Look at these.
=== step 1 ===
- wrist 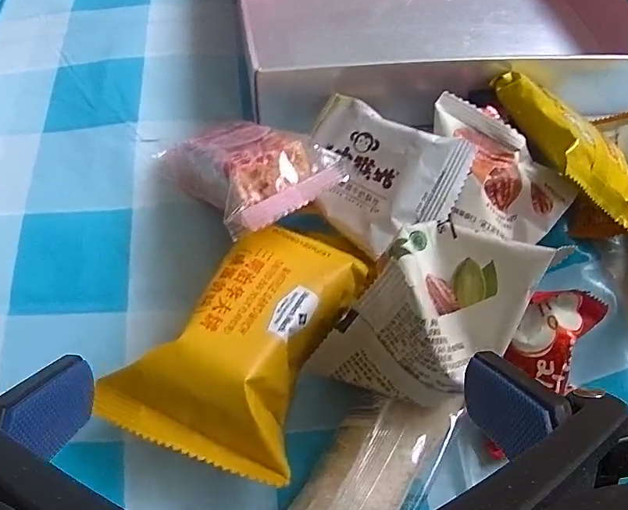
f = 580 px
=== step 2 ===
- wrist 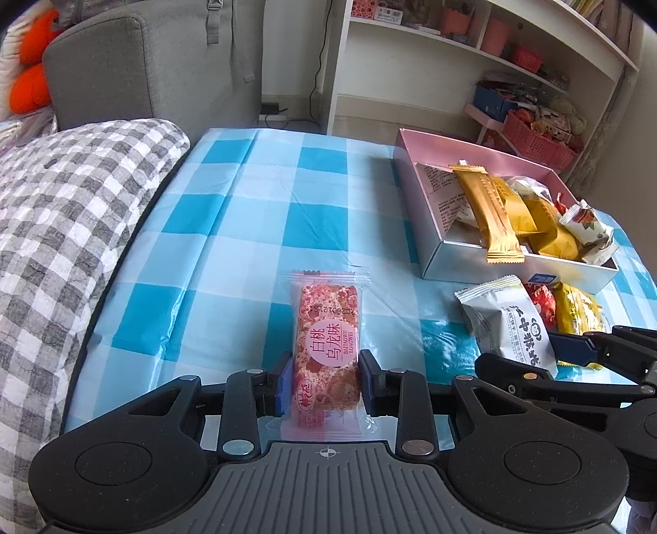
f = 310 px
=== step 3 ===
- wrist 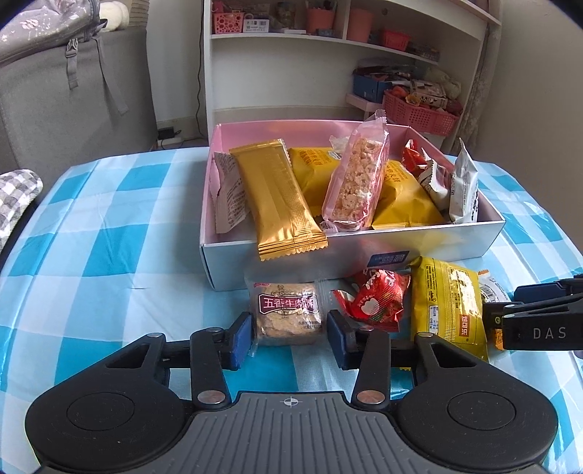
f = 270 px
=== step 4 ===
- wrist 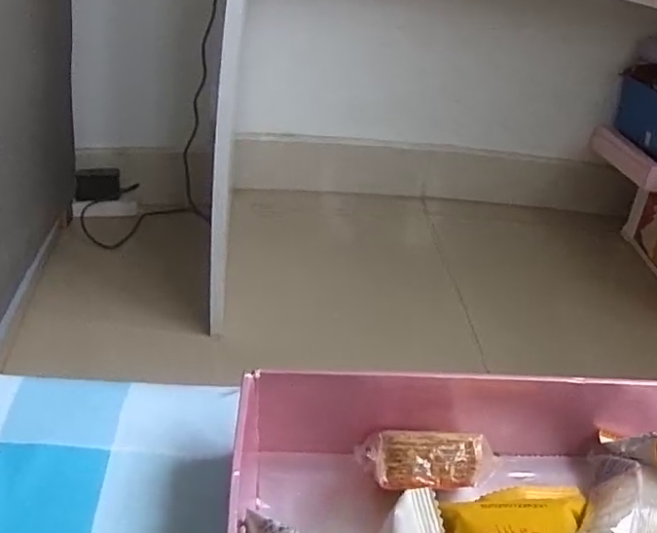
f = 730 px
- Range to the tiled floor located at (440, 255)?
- Approximately 43.6in.
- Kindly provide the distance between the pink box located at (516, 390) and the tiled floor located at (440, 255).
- Approximately 32.3in.
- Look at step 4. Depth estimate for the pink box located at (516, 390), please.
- Approximately 11.6in.
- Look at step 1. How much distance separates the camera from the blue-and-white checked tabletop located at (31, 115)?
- Approximately 12.2in.
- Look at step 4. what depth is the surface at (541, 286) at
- Approximately 42.0in.
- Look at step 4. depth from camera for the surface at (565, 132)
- Approximately 48.4in.
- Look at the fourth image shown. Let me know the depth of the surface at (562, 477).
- Approximately 11.8in.
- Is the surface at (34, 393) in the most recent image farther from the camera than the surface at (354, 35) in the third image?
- No.
